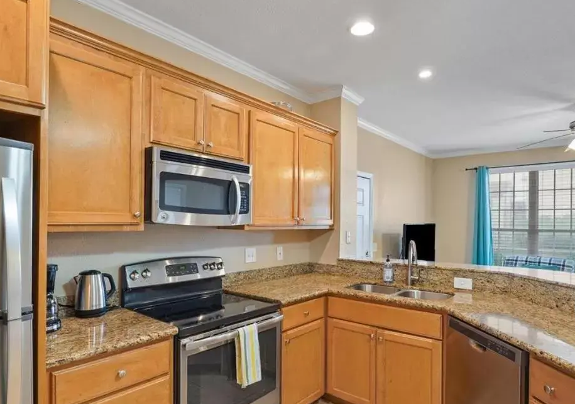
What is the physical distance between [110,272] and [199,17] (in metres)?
1.65

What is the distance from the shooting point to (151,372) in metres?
1.56

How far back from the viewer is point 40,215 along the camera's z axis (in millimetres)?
1276

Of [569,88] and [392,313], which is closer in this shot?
[392,313]

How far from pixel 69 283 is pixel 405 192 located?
5005 mm

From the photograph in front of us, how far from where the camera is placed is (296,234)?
3402 mm

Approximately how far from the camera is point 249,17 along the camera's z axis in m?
2.26

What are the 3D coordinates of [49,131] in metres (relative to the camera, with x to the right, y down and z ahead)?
(-1.07, -0.31, 1.60)

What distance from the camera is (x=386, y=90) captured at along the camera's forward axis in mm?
3488

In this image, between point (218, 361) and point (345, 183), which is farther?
point (345, 183)

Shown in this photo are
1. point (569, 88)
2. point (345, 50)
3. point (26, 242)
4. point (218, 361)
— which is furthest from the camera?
point (569, 88)

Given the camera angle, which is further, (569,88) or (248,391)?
(569,88)

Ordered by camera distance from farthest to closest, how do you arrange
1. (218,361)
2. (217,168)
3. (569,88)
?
(569,88)
(217,168)
(218,361)

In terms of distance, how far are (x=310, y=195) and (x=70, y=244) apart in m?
1.87

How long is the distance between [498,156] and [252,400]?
595cm

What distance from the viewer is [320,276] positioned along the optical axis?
329 centimetres

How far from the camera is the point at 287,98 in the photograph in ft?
11.1

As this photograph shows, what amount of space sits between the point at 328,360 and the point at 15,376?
2058 mm

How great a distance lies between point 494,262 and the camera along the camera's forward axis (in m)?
6.22

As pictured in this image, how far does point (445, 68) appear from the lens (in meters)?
3.02

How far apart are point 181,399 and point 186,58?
2167 millimetres

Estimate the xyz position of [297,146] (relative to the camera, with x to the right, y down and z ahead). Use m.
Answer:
(0.08, -0.45, 2.97)

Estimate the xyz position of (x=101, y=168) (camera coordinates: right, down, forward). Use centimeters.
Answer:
(-93, -16, 176)
